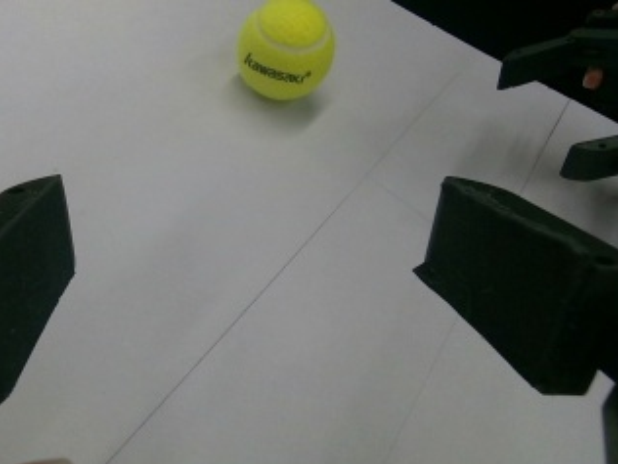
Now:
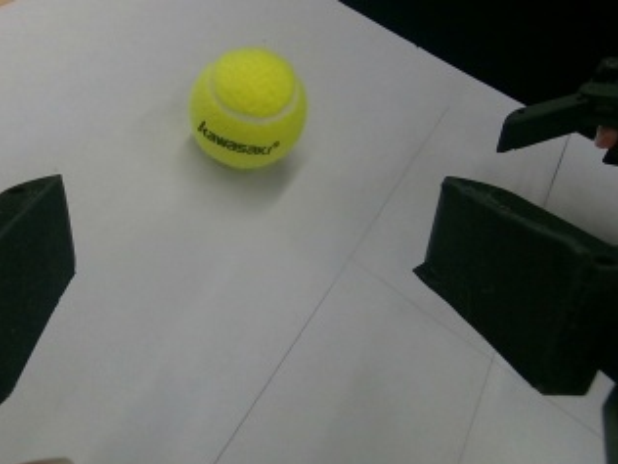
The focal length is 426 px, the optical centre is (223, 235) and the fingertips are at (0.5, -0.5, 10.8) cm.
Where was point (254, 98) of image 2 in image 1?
[293, 32]
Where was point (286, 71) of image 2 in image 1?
[319, 13]
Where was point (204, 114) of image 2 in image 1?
[250, 47]
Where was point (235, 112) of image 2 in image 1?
[277, 43]
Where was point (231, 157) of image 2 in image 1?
[270, 87]
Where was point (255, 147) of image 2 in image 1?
[291, 75]
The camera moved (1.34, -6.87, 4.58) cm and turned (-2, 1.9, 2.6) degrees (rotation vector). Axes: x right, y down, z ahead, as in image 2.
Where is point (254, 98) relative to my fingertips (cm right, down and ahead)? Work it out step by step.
Same point in image 1: (293, 32)
Lens distortion: small
With the camera's turn undone = (293, 32) rotated by (2, -1.9, -2.6) degrees = (270, 12)
Disparity in y = 12 - 98 = -86 px
Pixels from centre = 12 - 235 = -223 px
Depth = (focal length * move down - pixels from centre * move ahead) / disparity = (426 * (-6.87) - (-223) * 4.58) / (-86) = (-2926.62 - (-1021.34)) / (-86) = -1905.28 / (-86) = 22.2 cm
Right of the camera = (x - centre x) * depth / focal length = (254 - 223) * 22.2 / 426 = 1.6 cm
Down from the camera = (y - centre y) * depth / focal length = (98 - 235) * 22.2 / 426 = -7.1 cm
From the fingertips = (right, down, depth) - fingertips = (1.6, -7.1, 22.2) - (0.5, -0.5, 10.8) = (1.1, -6.6, 11.4) cm
If I closed now, would that point be between the fingertips? no
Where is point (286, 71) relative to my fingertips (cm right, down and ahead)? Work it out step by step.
Same point in image 1: (319, 13)
Lens distortion: small
With the camera's turn undone = (319, 13) rotated by (2, -1.9, -2.6) degrees = (295, -9)
Disparity in y = -9 - 71 = -80 px
Pixels from centre = -9 - 235 = -244 px
Depth = (focal length * move down - pixels from centre * move ahead) / disparity = (426 * (-6.87) - (-244) * 4.58) / (-80) = (-2926.62 - (-1117.52)) / (-80) = -1809.1 / (-80) = 22.6 cm
Right of the camera = (x - centre x) * depth / focal length = (286 - 223) * 22.6 / 426 = 3.3 cm
Down from the camera = (y - centre y) * depth / focal length = (71 - 235) * 22.6 / 426 = -8.7 cm
From the fingertips = (right, down, depth) - fingertips = (3.3, -8.7, 22.6) - (0.5, -0.5, 10.8) = (2.8, -8.2, 11.8) cm
If I closed now, would that point be between the fingertips? no
